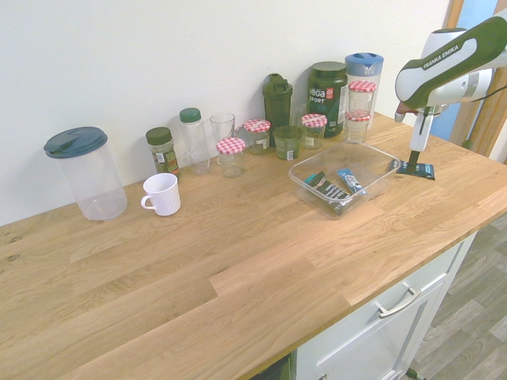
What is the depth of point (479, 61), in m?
0.474
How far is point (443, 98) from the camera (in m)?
0.621
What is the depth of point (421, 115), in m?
0.745
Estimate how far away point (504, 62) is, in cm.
46.2
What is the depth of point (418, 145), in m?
0.743
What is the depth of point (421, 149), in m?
0.746
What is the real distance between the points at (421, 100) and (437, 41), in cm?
15.3
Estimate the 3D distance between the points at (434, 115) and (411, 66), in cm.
20.1
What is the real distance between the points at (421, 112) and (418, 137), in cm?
6.9
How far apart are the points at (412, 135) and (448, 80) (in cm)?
21.2
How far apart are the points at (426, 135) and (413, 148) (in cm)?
4.1
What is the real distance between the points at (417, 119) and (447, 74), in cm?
20.8
